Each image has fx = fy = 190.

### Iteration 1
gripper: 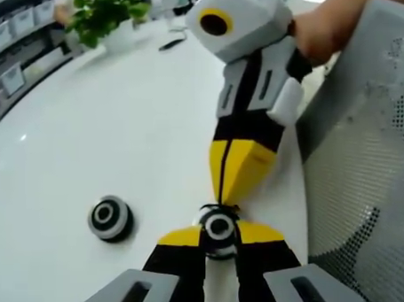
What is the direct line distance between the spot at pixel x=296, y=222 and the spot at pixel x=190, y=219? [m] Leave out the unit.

0.09


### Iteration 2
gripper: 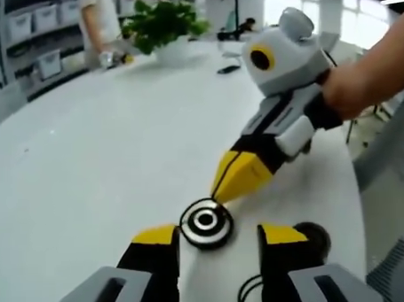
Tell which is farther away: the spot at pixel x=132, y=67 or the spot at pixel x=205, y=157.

spot at pixel x=132, y=67

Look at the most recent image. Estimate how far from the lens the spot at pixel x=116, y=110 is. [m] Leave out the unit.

0.40

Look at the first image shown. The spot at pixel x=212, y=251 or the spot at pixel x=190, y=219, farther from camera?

spot at pixel x=190, y=219

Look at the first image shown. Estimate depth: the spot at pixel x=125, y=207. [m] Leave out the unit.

0.15

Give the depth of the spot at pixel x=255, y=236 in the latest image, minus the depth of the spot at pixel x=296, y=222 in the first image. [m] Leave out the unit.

0.02

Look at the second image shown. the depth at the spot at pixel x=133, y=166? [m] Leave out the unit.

0.25

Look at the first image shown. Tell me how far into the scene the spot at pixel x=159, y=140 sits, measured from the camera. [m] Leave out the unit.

0.23

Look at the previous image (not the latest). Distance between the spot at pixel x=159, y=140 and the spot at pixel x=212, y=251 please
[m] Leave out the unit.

0.15

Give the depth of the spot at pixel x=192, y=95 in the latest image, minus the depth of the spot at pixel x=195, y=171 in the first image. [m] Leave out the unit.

0.25

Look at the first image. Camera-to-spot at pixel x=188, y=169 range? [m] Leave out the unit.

0.19

